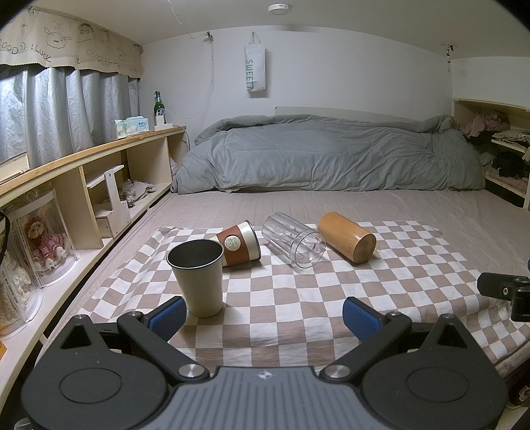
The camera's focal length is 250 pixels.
the wooden cup at (350, 239), width
6.9 cm

I'd like the real length of the wooden cup at (350, 239), please.
13.8 cm

Which one is less deep in the scene, the grey duvet or the wooden cup at (350, 239)?
the wooden cup

